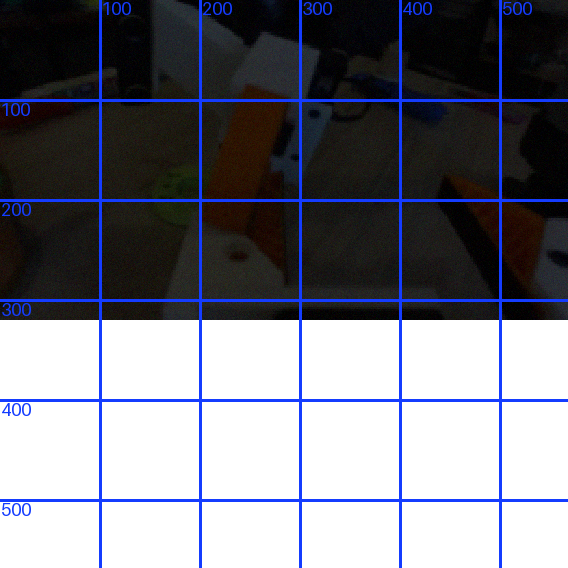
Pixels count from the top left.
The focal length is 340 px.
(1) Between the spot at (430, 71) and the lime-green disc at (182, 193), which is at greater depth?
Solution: The more distant is the spot at (430, 71).
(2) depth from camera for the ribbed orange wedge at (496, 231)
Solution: 128 mm, roughly.
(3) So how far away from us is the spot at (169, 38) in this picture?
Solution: Somewhere near 245 mm.
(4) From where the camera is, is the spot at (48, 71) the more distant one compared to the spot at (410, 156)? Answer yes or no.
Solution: Yes
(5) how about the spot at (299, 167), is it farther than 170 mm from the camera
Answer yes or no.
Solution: Yes
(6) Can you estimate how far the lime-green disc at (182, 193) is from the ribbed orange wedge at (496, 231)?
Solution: ~339 mm
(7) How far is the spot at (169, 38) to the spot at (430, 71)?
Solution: 1724 mm
